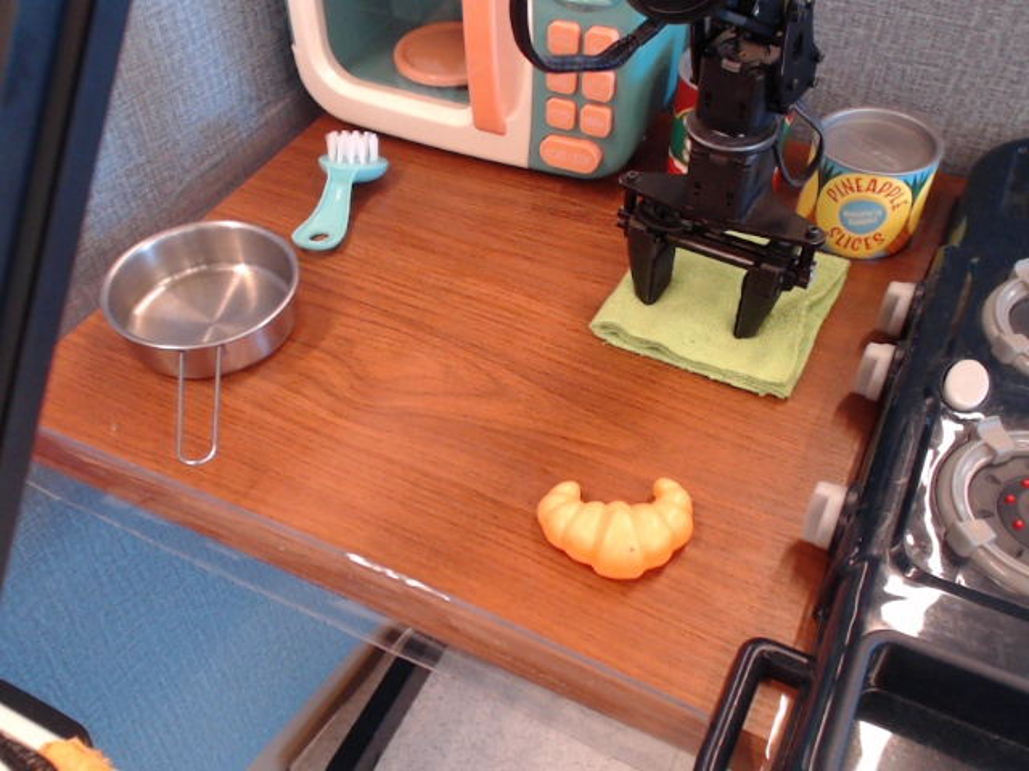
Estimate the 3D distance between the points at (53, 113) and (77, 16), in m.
0.015
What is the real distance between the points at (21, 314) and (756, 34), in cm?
29.5
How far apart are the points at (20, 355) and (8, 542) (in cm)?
3.5
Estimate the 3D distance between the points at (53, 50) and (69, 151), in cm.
1.6
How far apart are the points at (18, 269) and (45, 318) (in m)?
0.010
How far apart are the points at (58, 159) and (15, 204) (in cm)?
1.0
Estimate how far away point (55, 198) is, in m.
0.155
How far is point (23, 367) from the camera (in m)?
0.161
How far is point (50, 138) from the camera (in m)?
0.150
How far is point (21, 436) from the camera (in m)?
0.165
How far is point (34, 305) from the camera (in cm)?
15.8
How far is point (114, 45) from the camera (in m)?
0.153
